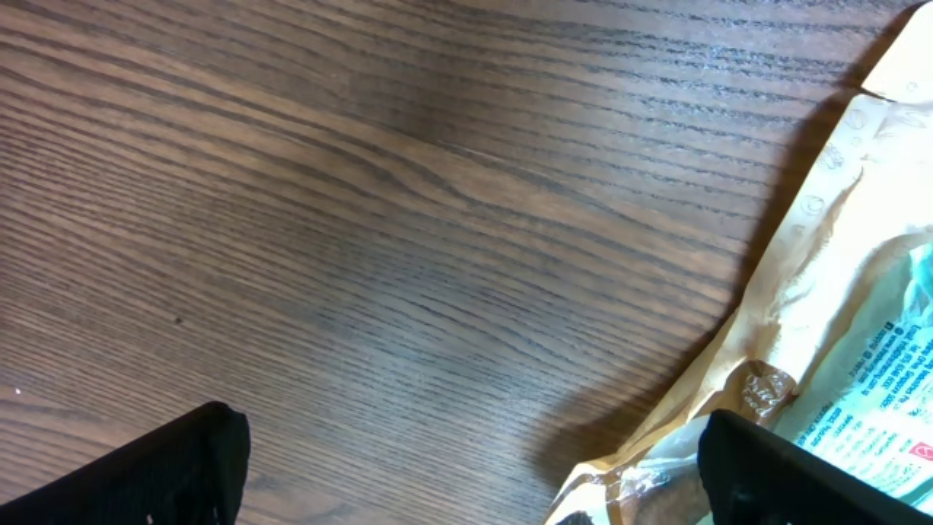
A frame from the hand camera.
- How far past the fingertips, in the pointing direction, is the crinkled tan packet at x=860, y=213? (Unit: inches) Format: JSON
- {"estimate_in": 2.3}
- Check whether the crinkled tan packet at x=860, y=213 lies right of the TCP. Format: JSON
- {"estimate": true}
